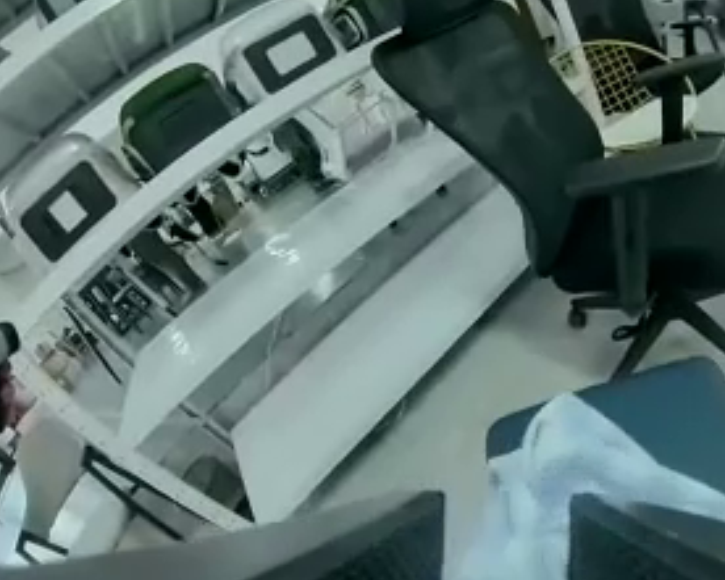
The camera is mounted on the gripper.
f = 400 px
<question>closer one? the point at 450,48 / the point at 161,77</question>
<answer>point at 450,48</answer>
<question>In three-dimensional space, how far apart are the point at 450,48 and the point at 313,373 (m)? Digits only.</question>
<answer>1.27</answer>
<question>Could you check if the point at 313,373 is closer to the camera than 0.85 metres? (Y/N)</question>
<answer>N</answer>
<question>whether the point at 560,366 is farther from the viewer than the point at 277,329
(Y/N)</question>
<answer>N</answer>
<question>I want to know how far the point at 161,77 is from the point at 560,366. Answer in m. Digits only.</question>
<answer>1.45</answer>
